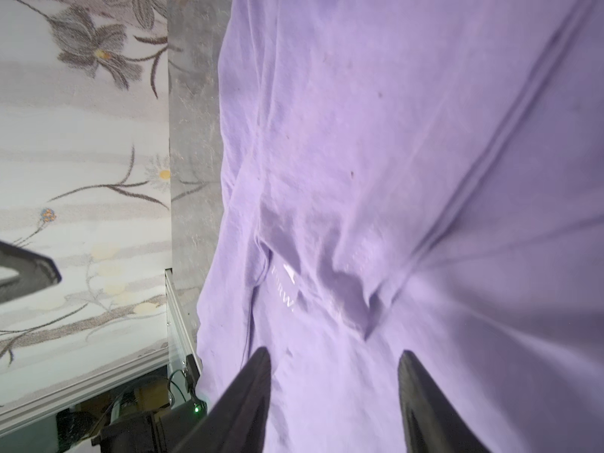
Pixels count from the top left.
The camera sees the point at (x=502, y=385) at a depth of 0.082m.
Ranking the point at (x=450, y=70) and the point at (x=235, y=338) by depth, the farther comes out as the point at (x=235, y=338).
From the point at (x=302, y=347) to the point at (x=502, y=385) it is 0.122m.
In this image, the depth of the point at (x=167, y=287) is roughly 0.684m.
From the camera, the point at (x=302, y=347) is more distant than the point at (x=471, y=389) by 0.089m.
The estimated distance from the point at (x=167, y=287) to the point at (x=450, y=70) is 0.738m.
